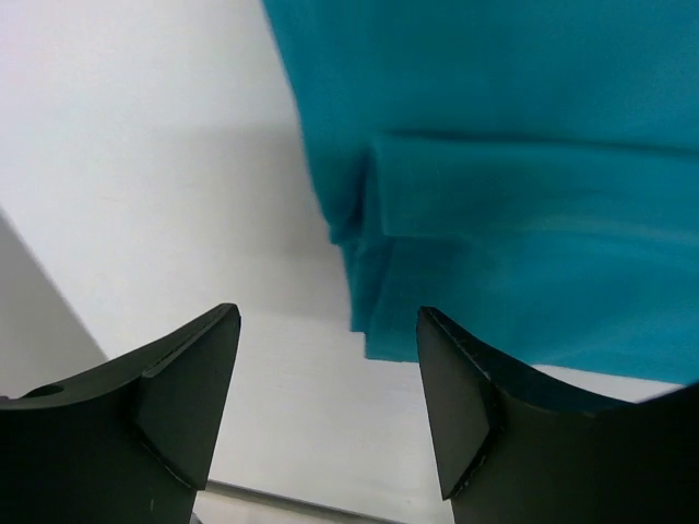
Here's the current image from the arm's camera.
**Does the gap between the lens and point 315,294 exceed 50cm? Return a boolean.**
false

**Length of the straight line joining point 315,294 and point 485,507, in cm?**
13.5cm

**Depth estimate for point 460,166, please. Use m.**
0.139m

